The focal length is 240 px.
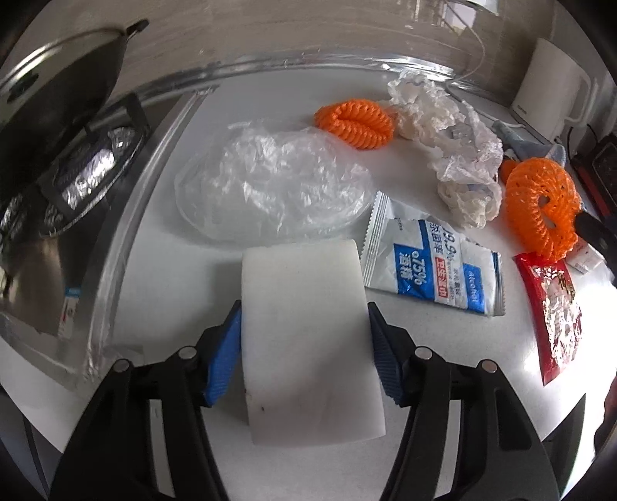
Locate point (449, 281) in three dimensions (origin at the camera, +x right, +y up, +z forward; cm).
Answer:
(9.2, -1.9, 12.9)

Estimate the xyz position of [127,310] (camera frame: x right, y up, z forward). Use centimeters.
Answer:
(-12.6, -4.2, 13.1)

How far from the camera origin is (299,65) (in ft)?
1.107

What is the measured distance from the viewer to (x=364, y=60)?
333 mm

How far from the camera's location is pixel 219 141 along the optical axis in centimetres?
15.2

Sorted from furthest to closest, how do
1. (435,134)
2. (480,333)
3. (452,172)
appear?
(435,134), (452,172), (480,333)

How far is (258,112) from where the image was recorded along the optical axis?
0.249 m

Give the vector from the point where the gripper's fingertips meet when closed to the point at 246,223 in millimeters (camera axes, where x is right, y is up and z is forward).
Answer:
(-34, 51, 8)

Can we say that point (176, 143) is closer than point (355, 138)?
No

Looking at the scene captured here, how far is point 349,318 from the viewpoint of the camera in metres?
0.106

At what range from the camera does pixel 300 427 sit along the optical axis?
3.38 inches

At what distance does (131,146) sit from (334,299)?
0.977 ft

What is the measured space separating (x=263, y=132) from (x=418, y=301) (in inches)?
5.95

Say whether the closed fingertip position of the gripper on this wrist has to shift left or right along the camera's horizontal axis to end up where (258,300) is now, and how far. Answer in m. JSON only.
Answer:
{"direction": "left", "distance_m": 0.022}

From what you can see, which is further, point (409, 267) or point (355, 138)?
point (355, 138)

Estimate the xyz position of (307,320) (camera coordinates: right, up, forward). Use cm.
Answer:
(0.2, -3.2, 10.6)

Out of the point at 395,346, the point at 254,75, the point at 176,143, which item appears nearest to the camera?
the point at 395,346

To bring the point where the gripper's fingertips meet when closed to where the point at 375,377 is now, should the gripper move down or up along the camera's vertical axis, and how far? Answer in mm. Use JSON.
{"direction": "down", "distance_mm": 23}

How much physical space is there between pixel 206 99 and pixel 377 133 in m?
0.268

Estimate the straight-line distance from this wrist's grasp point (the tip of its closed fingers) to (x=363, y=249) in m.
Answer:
0.054

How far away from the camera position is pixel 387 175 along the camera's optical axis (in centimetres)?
18.6

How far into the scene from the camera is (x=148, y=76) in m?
0.304

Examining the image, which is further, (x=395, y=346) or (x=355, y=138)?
(x=355, y=138)

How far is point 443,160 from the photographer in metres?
0.143

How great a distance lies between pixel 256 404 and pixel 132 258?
14.4 cm

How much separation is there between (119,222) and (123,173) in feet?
0.272

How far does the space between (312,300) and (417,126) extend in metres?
0.198
